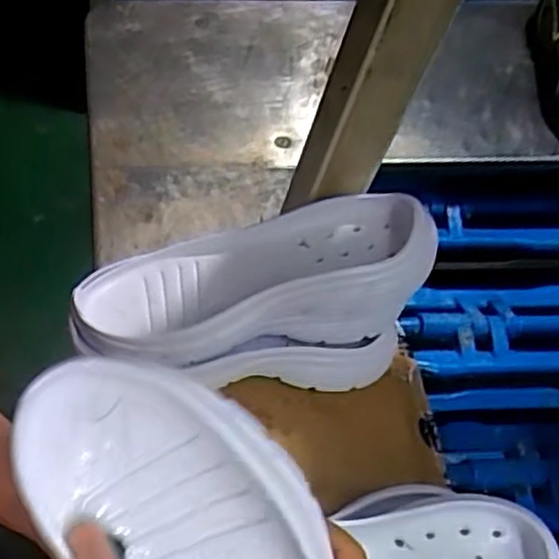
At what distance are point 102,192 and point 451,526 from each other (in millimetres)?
390

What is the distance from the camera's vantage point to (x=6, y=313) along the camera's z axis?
1.863 meters

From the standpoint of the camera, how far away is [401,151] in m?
0.704

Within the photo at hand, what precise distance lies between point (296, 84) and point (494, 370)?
328 mm

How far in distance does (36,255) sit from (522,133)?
129.2 cm

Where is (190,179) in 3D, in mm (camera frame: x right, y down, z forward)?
(-82, -87, 642)

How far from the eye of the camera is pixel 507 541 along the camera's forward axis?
16.43 inches

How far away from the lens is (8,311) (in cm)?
186.3

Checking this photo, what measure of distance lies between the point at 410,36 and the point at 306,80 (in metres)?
0.326

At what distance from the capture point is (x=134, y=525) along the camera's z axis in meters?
0.242

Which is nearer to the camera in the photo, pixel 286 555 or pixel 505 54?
pixel 286 555

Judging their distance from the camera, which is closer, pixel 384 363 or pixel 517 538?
pixel 517 538

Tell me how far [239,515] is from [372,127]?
293 mm

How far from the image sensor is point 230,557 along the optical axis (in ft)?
0.811

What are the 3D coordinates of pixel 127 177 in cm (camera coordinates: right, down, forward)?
(-13.8, -9.0, 63.1)

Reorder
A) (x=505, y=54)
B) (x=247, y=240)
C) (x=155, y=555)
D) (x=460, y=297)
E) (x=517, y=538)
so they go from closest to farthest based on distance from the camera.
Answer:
1. (x=155, y=555)
2. (x=517, y=538)
3. (x=247, y=240)
4. (x=460, y=297)
5. (x=505, y=54)

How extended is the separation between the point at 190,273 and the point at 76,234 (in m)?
1.211

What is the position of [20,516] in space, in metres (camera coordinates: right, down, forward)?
(-0.131, 0.120, 0.323)

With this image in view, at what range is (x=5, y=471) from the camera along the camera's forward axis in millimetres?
320

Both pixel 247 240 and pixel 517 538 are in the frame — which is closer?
pixel 517 538

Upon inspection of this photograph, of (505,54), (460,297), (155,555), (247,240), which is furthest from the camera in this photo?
(505,54)

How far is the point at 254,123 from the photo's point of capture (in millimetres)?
697

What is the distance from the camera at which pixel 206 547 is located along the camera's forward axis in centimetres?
24.7
